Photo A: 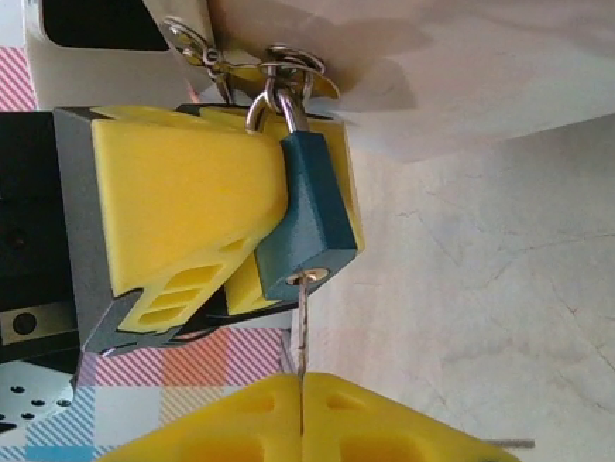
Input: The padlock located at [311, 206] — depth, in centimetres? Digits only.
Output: 9.3
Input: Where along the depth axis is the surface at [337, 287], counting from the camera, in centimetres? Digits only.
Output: 48.4
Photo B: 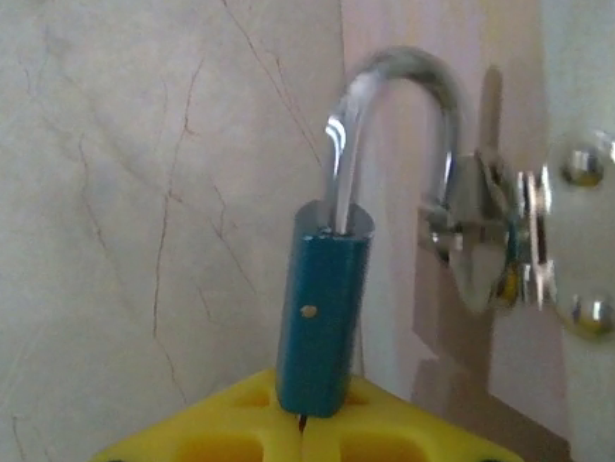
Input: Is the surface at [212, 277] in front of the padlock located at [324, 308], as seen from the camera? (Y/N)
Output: N.
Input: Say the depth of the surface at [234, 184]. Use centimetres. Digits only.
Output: 12.4
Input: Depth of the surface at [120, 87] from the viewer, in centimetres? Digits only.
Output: 11.5
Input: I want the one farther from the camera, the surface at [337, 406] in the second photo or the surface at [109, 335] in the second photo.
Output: surface at [109, 335] in the second photo
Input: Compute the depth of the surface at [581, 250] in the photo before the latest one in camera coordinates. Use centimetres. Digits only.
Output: 18.0
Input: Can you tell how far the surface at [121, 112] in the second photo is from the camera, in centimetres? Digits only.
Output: 11.5
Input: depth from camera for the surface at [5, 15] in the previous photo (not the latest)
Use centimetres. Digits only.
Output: 64.6
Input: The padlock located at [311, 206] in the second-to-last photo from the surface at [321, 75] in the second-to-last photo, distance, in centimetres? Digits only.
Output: 3.3
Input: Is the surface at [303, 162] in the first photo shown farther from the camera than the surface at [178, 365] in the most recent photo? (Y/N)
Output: N.
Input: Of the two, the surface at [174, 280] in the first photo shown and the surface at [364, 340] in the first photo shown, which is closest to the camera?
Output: surface at [174, 280] in the first photo shown
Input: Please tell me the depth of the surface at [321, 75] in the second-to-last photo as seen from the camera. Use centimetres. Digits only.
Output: 11.1
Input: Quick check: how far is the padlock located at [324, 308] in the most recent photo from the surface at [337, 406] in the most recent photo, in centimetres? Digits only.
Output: 1.5
